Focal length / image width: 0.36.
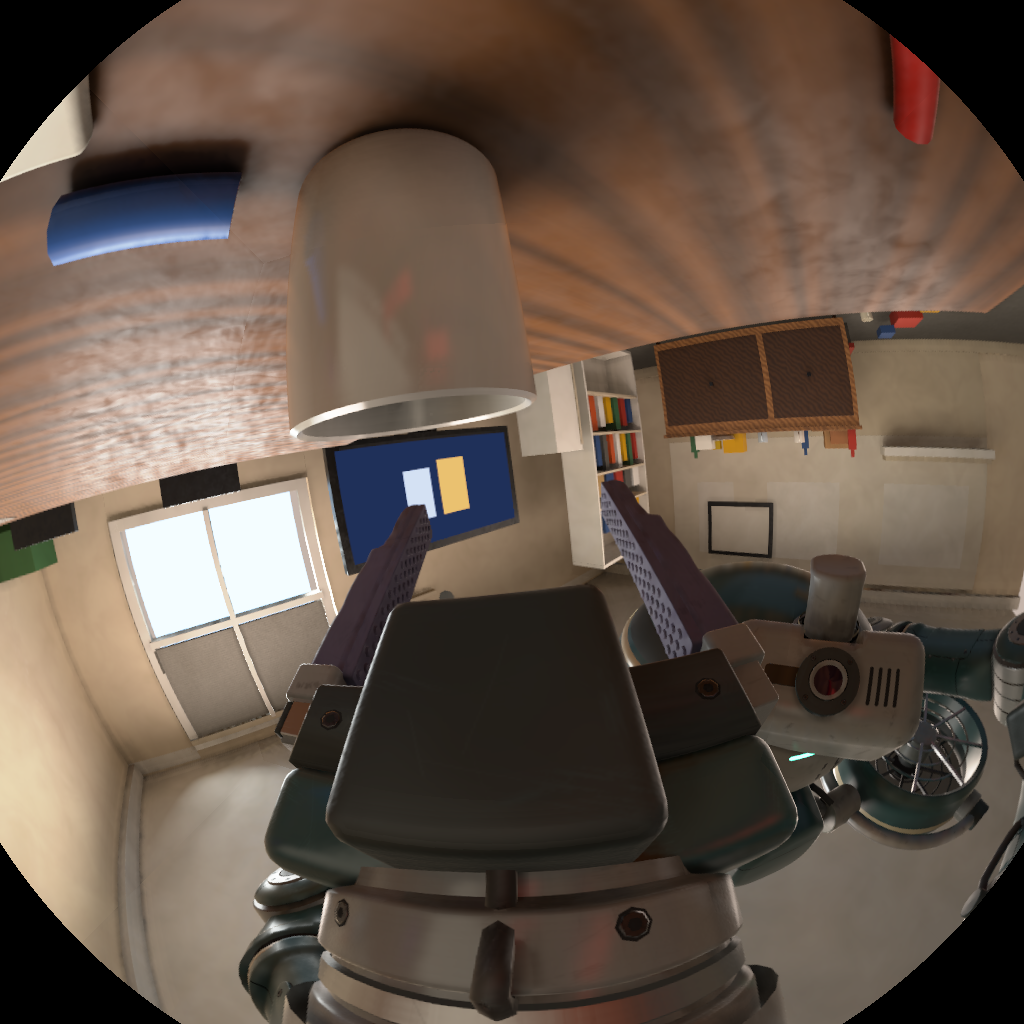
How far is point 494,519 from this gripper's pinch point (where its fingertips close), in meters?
2.377

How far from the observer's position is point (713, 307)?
0.873 feet

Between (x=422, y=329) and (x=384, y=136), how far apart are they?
7.7cm

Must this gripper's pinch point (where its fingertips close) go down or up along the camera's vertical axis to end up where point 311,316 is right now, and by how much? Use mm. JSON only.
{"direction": "up", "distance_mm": 51}

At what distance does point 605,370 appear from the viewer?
11.267ft

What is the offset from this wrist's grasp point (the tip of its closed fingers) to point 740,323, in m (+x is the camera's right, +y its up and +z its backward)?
(0.244, 0.201, -0.136)

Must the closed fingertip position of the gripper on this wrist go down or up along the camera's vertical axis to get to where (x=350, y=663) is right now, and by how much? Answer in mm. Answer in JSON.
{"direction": "down", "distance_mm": 40}

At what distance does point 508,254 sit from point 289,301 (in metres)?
0.072

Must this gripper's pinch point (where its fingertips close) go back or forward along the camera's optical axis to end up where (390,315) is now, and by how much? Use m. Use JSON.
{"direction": "back", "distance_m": 0.092}

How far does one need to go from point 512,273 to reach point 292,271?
7.1 cm

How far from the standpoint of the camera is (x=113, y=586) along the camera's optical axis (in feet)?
4.476

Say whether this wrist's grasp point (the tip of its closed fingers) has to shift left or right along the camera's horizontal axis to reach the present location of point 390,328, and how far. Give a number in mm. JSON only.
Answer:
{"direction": "left", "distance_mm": 30}

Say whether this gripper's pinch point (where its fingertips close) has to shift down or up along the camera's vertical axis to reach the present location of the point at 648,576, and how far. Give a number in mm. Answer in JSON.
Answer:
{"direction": "down", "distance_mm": 21}

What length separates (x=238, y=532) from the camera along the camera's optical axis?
2.098m

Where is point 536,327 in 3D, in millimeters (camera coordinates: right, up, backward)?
(23, 175, -319)

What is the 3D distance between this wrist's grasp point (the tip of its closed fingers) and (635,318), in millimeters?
258

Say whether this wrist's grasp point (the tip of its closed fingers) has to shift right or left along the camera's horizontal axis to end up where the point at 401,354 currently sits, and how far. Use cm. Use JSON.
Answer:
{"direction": "left", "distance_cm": 2.7}

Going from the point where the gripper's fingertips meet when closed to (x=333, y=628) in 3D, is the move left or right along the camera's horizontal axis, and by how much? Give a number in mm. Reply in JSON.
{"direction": "left", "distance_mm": 52}

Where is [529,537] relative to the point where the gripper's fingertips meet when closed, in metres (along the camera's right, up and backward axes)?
(0.192, -0.283, -3.873)

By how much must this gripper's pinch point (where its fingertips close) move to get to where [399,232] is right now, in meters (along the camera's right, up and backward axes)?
(-0.031, 0.072, 0.095)
